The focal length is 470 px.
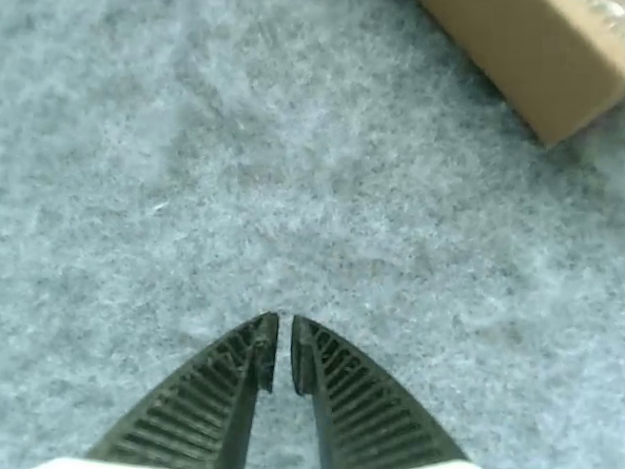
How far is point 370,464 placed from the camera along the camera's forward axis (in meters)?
0.079

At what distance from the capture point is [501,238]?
0.133 m

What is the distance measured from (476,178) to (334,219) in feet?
0.139

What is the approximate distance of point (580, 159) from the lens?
0.135 meters

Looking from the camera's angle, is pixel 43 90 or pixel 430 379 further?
pixel 43 90

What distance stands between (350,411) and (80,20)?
145 millimetres

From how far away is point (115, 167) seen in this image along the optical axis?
0.478ft

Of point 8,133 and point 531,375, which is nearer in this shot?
point 531,375

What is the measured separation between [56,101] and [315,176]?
3.35 inches

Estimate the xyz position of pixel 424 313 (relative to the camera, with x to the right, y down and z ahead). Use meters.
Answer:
(0.031, 0.022, 0.132)

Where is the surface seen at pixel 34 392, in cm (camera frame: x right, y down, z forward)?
(-8.0, 4.5, 13.7)

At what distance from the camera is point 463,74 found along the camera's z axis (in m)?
0.141

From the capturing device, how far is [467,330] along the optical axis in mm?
130

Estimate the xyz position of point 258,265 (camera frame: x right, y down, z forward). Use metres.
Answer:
(-0.016, 0.009, 0.137)

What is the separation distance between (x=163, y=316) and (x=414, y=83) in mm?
100

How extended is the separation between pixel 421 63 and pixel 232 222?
0.241 feet

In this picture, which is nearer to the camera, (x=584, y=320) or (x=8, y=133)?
(x=584, y=320)

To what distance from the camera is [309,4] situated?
148 millimetres

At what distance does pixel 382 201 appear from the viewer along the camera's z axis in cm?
13.7

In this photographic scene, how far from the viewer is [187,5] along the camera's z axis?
0.151 m

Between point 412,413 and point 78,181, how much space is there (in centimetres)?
11.7
